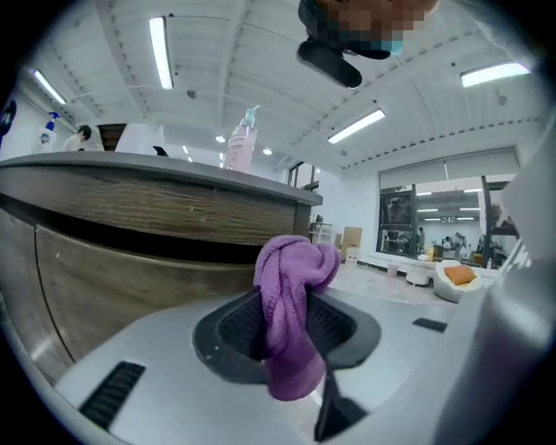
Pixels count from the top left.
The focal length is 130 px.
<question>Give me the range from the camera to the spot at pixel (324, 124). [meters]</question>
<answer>About 2.175 meters.</answer>
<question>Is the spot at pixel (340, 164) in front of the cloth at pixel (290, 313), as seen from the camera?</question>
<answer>No.</answer>
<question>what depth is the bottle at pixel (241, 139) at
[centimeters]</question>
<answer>Close to 20.2 centimeters.</answer>
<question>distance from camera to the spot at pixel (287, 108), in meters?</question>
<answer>It's 1.950 meters away.</answer>
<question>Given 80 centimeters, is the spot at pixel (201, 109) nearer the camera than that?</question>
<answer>No.</answer>
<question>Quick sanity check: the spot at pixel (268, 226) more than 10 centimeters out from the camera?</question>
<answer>Yes.</answer>
